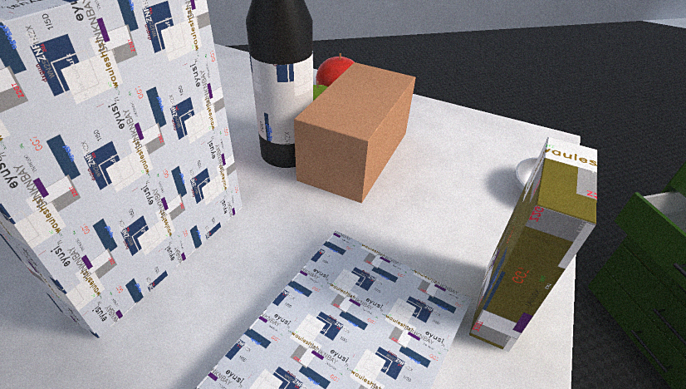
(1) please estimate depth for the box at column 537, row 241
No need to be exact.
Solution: ~28 centimeters
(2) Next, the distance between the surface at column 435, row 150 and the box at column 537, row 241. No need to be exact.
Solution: ~33 centimeters
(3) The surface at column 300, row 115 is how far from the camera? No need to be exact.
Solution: ~48 centimeters
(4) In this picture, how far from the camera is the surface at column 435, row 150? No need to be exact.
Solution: ~60 centimeters
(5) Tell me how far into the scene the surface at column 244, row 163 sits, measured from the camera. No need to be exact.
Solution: ~56 centimeters
